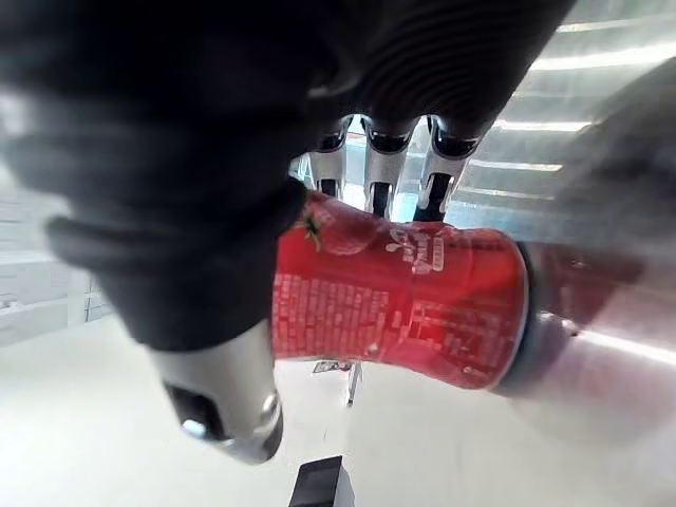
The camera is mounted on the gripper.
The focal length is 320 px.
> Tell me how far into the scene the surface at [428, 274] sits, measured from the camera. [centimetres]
Its depth is about 13.0 centimetres.
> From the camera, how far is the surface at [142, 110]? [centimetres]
4.3 centimetres or so.
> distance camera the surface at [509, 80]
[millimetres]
About 79 millimetres from the camera.
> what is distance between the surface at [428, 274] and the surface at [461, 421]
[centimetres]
That's roughly 12.4 centimetres.
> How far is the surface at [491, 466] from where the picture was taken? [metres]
The surface at [491, 466] sits about 0.167 metres away.
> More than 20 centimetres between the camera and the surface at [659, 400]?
nope
